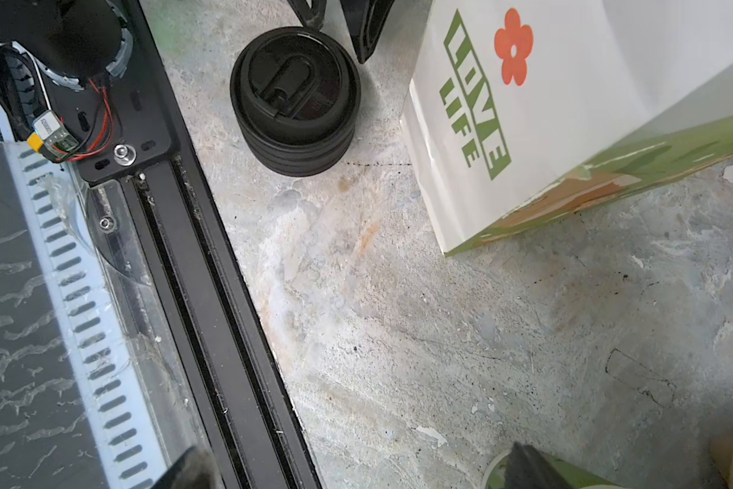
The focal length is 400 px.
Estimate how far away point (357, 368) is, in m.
0.29
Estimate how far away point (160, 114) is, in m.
0.30
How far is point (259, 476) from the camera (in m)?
0.28
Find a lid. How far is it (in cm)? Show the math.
Pixel: (295, 79)
Opposite edges: (233, 107), (360, 96)
Size in pixels = √((360 - 233)² + (107 - 96)²) = 127 px
Actual size ≈ 8.8 cm
Distance from the camera = focal length × actual size / size in pixels = 400 × 8.8 / 127 = 27.7 cm
